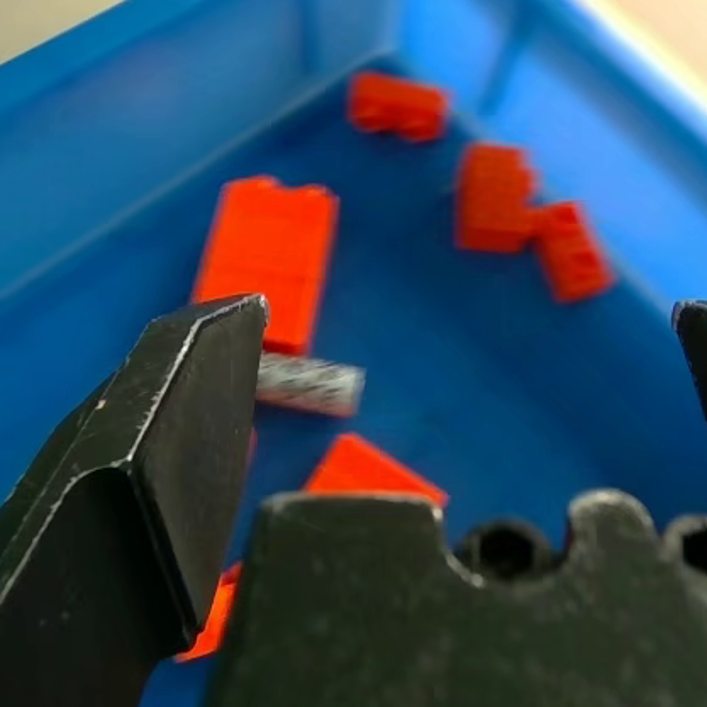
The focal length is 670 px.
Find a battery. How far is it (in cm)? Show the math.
Location: (309, 385)
Edges: (305, 410), (314, 358)
Apparent span = √((314 − 305)² + (410 − 358)²) = 53 px
Physical span ≈ 1.4 cm
Distance from the camera = focal length × physical span / apparent span = 670 × 1.4 / 53 = 17.7 cm
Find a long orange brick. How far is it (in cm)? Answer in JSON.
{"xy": [267, 256], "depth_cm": 18.7}
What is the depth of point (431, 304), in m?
0.205
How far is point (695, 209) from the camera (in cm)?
18.3
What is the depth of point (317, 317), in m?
0.198
